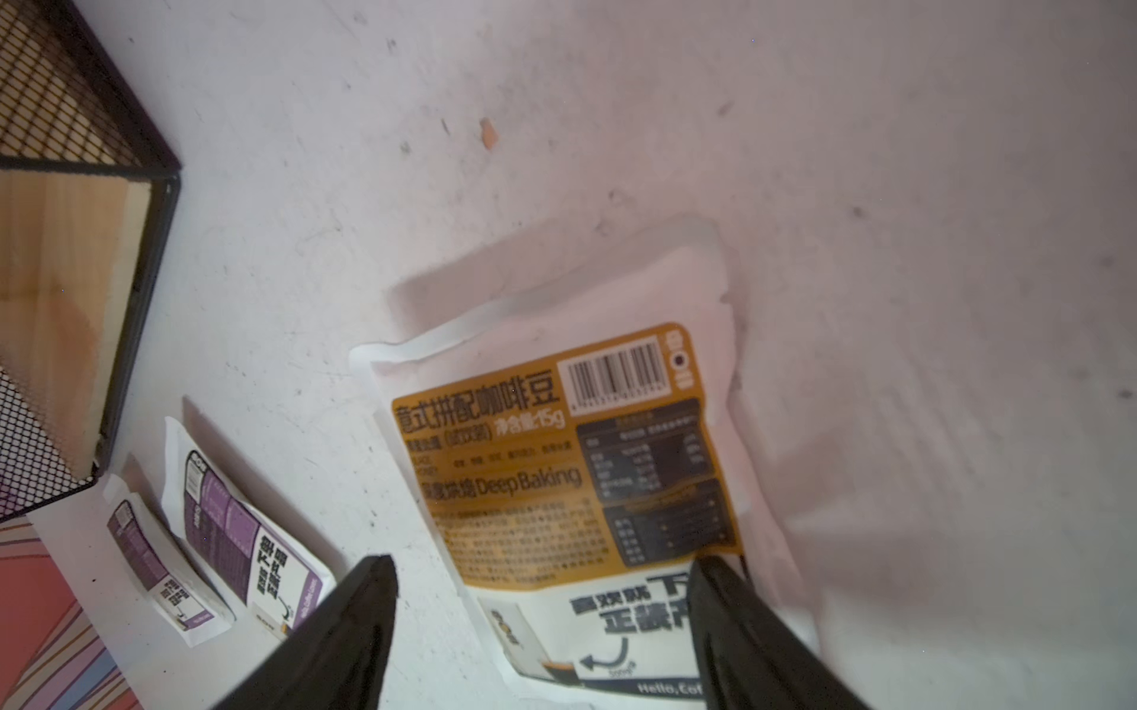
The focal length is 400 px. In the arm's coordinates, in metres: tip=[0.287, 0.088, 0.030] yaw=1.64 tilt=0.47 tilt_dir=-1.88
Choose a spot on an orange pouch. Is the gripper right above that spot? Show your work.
Orange pouch: pixel (552, 468)
Where the gripper would land: (571, 549)
Offset right in the image: about -0.006 m
Offset up in the image: about 0.020 m
Image right, in the arm's axes = (cos(yaw), sin(yaw)) = (cos(1.64), sin(1.64)) = (-0.069, 0.998)
Image up, in the arm's axes = (-sin(yaw), cos(yaw)) = (-0.998, -0.069)
Move = offset right * image right + offset up * image up = -0.006 * (-0.069, 0.998) + 0.020 * (-0.998, -0.069) = (-0.020, -0.007) m
New position = tip + move = (0.287, 0.088) + (-0.020, -0.007) = (0.267, 0.081) m
Length of the move = sqrt((-0.020)^2 + (-0.007)^2) = 0.021 m
Lined up (within 0.02 m)? 0.021 >= 0.02, so no
